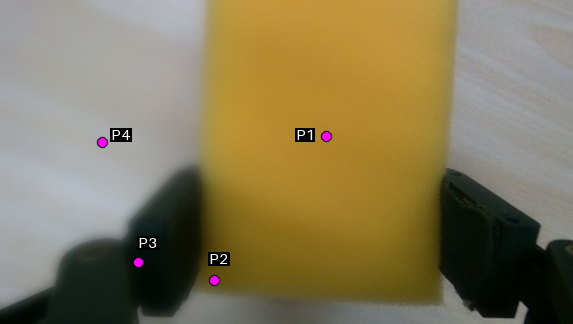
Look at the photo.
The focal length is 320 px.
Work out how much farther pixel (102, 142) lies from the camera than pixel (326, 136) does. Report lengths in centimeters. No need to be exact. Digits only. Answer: 5
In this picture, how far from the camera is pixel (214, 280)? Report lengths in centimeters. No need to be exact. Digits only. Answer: 9
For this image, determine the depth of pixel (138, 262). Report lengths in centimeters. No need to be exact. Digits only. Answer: 7
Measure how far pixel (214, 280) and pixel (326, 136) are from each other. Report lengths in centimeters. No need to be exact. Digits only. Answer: 5
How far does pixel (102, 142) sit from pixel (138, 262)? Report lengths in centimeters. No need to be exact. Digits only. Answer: 9
